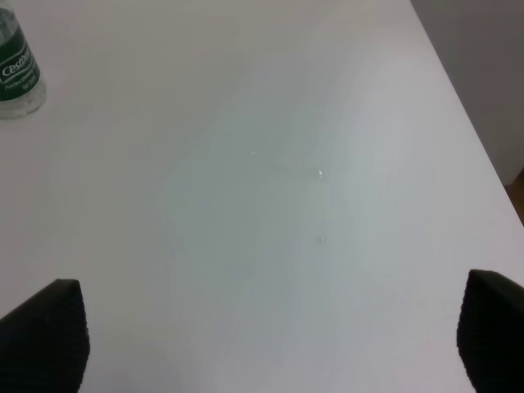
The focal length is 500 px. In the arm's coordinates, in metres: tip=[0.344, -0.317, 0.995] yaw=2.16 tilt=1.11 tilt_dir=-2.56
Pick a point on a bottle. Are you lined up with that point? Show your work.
Bottle: pixel (15, 70)
Spot straight below the gripper: below the picture
Gap right in the picture: about -0.174 m
Gap up in the picture: about 0.258 m
Picture right, in the arm's axes = (cos(yaw), sin(yaw)) = (cos(2.16), sin(2.16)) = (-0.556, 0.831)
Picture up, in the arm's axes = (-sin(yaw), cos(yaw)) = (-0.831, -0.556)
Move = gap right * picture right + gap up * picture up = -0.174 * (-0.556, 0.831) + 0.258 * (-0.831, -0.556) = (-0.118, -0.288) m
New position = tip + move = (0.344, -0.317) + (-0.118, -0.288) = (0.226, -0.605) m
Length of the move = sqrt((-0.118)^2 + (-0.288)^2) = 0.311 m
Lined up (within 0.02 m)? 0.311 >= 0.02, so no
